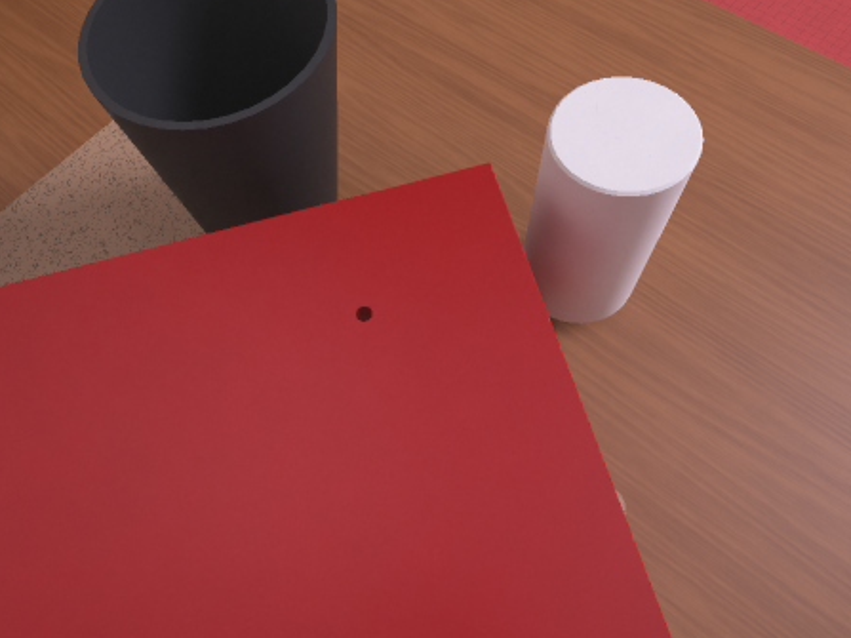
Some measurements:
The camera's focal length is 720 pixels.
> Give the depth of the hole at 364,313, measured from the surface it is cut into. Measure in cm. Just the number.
0.5
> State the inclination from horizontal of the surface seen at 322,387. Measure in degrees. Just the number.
0
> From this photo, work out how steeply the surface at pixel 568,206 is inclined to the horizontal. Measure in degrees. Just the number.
90
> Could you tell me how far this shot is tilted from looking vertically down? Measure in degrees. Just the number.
27
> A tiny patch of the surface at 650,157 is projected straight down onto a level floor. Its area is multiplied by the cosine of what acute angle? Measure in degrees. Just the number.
0
